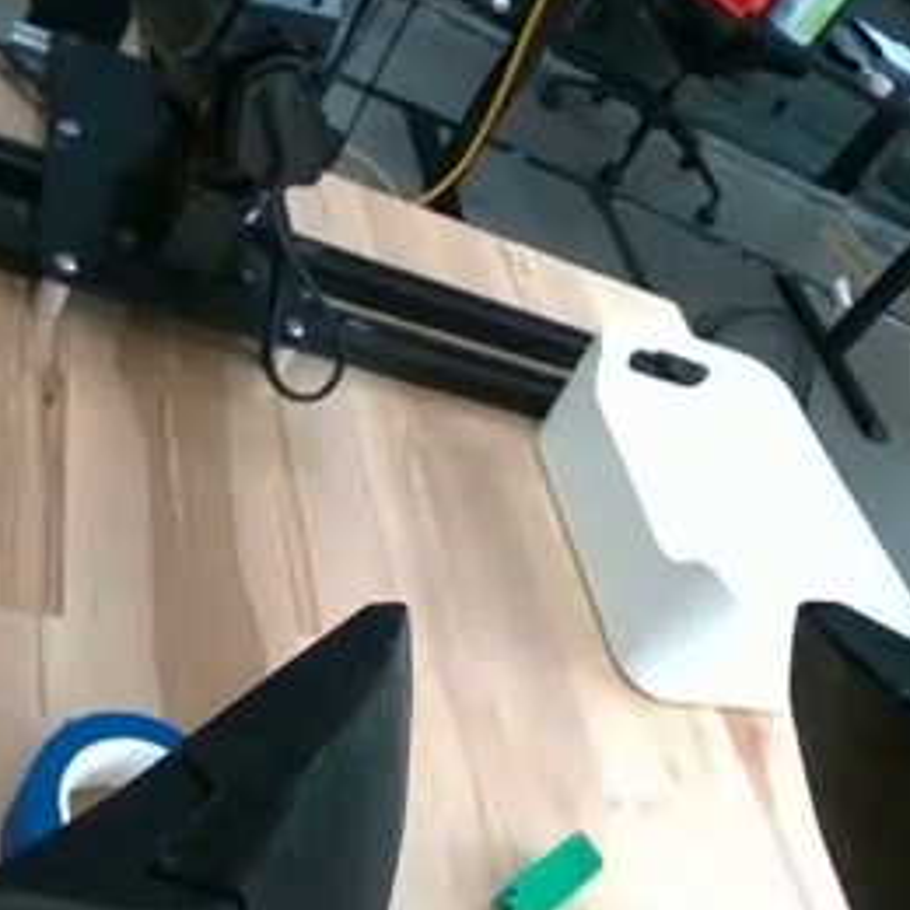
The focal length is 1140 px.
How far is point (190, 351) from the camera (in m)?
0.521
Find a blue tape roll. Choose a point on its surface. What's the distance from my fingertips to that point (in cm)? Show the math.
Where the fingertips would meet: pixel (622, 644), depth: about 10.9 cm
Blue tape roll: pixel (106, 747), depth: about 33.9 cm
Ahead = object depth - fingertip depth = 33.9 - 10.9 = 23.0 cm
Right of the fingertips: about -13.2 cm
Down from the fingertips: about 7.0 cm
Straight-line distance = sqrt(ahead^2 + right^2 + down^2) = sqrt(23.0^2 + (-13.2)^2 + 7.0^2) = 27.4 cm
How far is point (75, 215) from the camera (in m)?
0.500
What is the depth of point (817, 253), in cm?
399.8
